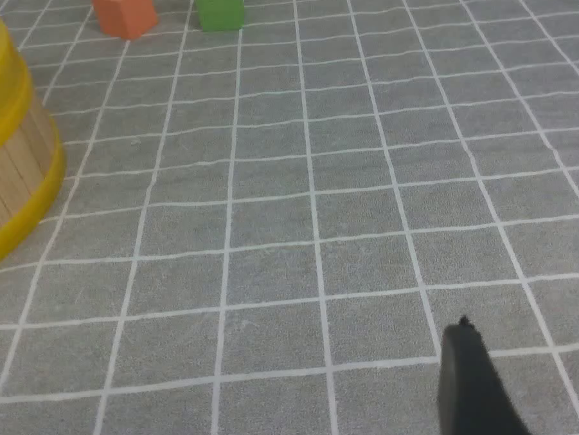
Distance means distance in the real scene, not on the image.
Operator: So how far is point x=474, y=244 from point x=352, y=63? Answer in a sentence.
Robot: Between point x=474, y=244 and point x=352, y=63, the distance is 207 mm.
Operator: From the camera, how far is point x=293, y=215? Answer in a sentence.
Robot: Looking through the camera, point x=293, y=215 is about 328 mm away.
Operator: Is point x=352, y=63 less than 200 mm out from the lens? True or false?
Robot: false
Operator: Along the viewing direction, how far away is point x=238, y=354? Answer in a sentence.
Robot: Seen from the camera, point x=238, y=354 lies at a depth of 263 mm.
Operator: Compute the depth of point x=90, y=137 in camera coordinates. Answer in a sentence.
Robot: The picture puts point x=90, y=137 at a depth of 410 mm.
Operator: Please report the distance between the lens and point x=474, y=244. Answer in a sentence.
Robot: The camera is separated from point x=474, y=244 by 297 mm.
